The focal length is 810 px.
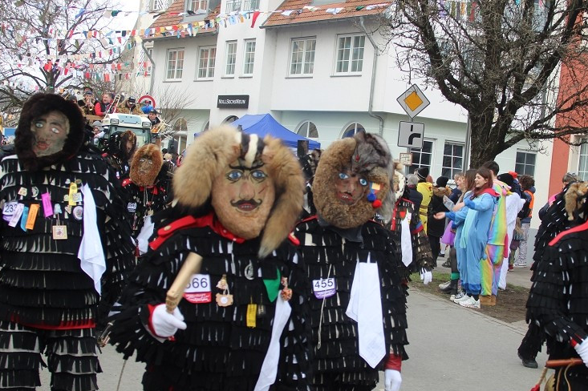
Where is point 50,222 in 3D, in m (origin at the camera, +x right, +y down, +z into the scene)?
(-1.32, 0.15, 4.48)

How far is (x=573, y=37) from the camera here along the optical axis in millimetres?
12544

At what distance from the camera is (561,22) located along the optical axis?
1324 centimetres

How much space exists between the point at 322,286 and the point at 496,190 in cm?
735

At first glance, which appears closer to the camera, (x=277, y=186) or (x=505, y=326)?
(x=277, y=186)

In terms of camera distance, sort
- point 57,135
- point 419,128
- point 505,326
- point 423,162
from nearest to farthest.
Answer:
point 57,135, point 505,326, point 419,128, point 423,162

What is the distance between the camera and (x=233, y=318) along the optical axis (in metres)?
3.29

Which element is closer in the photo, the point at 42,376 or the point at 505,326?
the point at 42,376

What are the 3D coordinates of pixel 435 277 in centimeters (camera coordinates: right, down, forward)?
(258, 150, 1465)

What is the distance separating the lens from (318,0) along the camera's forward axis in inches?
1177

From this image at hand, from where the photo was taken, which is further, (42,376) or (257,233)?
(42,376)

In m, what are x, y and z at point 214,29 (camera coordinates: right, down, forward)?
(-3.26, -6.86, 33.74)

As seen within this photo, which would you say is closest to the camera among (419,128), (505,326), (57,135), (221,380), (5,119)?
(221,380)

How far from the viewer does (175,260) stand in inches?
129

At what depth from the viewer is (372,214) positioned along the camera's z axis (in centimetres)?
422

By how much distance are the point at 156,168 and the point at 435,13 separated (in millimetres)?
6171

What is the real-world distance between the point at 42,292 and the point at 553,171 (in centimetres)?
2038

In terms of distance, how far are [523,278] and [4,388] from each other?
13050 millimetres

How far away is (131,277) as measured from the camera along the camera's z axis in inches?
132

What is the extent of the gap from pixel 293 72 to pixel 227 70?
4005mm

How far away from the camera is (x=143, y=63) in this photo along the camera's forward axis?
36.9 meters

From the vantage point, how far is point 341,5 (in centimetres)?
2770

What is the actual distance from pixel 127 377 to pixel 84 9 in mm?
19254
